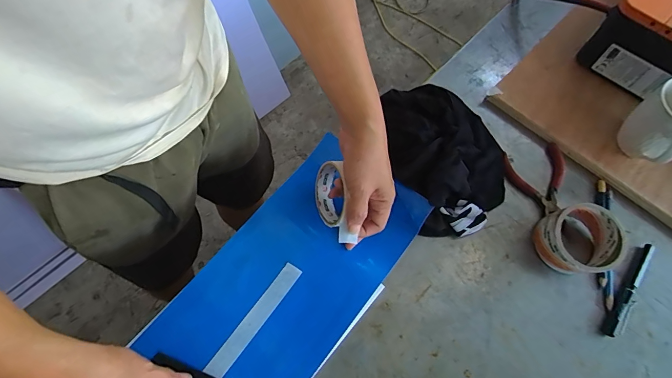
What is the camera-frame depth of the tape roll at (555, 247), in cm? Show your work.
Opposite edges: (532, 238), (626, 238)
Physical size across the view ≈ 12.3 cm
Size in pixels = 626 − 532 = 94 px
Focal length ≈ 360 px
Depth = focal length × physical size ÷ size in pixels = 360 × 12.3 ÷ 94 = 47.1 cm
